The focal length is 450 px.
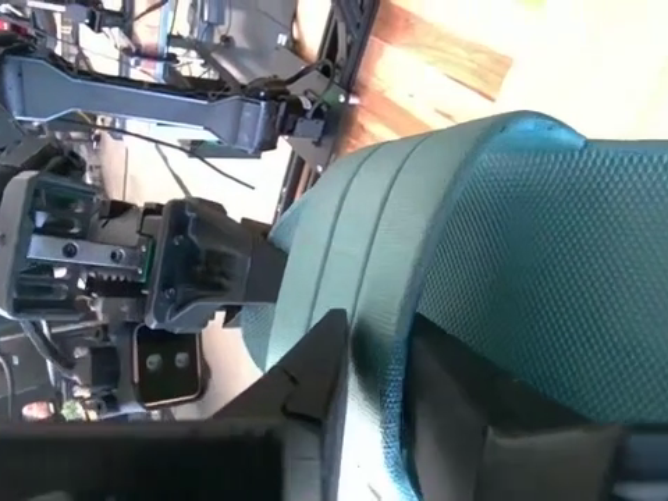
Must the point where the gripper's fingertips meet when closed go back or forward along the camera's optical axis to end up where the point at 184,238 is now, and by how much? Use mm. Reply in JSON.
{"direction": "forward", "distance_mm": 118}

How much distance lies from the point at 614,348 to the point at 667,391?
1.4 centimetres

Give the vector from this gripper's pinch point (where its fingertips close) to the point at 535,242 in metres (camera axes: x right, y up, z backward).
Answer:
(0.040, 0.022, -0.005)

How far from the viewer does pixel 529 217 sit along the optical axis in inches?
4.52

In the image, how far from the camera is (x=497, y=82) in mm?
449

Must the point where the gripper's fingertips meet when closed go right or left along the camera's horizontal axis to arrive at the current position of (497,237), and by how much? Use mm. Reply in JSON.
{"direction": "right", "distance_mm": 32}

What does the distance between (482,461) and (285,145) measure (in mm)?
723

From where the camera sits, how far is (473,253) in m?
0.121

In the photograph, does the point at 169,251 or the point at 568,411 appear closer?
the point at 568,411

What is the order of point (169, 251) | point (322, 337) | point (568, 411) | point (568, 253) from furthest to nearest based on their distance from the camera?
point (169, 251) > point (568, 253) > point (322, 337) > point (568, 411)

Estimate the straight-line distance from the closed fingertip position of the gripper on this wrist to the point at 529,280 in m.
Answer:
0.041

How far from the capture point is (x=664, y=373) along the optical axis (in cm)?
10.0

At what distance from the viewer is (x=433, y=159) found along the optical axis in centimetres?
10.2

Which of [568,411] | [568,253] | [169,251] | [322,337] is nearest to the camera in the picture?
[568,411]

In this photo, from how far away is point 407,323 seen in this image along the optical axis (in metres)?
0.090

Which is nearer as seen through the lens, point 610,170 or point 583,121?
point 610,170

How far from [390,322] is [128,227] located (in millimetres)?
179

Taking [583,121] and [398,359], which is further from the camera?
[583,121]

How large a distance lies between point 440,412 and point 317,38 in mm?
626

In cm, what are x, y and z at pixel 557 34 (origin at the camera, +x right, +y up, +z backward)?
(13.0, 12.6, -25.9)

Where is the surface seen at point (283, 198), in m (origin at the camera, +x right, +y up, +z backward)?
(-0.085, 0.087, -0.757)

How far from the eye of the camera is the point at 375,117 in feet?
1.933

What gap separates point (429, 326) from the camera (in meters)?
0.093

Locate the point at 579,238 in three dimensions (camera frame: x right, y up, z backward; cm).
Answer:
(6.0, 0.3, -10.9)

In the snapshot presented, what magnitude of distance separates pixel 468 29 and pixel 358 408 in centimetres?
47.5

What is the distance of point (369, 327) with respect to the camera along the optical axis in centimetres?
9.6
